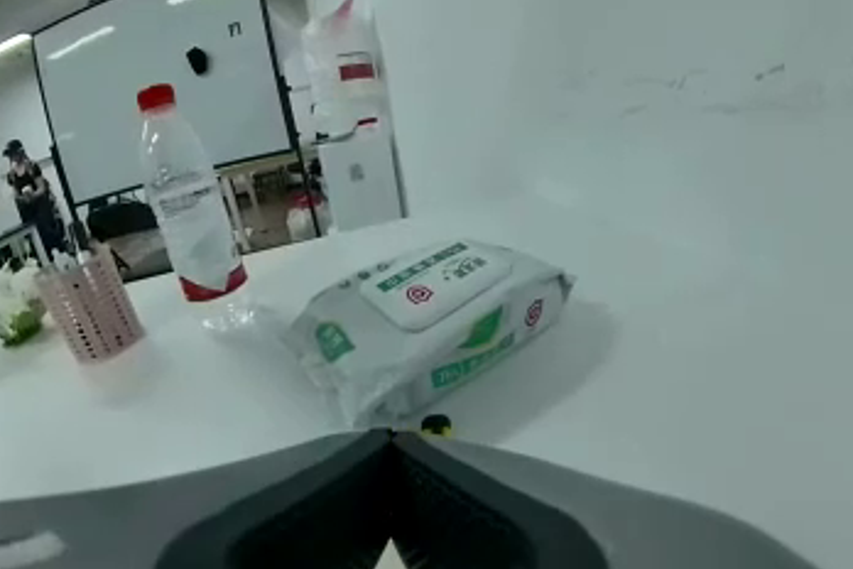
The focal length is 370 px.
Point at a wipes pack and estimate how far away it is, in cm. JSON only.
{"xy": [405, 327], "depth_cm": 21.2}
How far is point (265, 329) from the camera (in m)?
0.33
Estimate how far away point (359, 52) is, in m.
1.29
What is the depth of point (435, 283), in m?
0.24
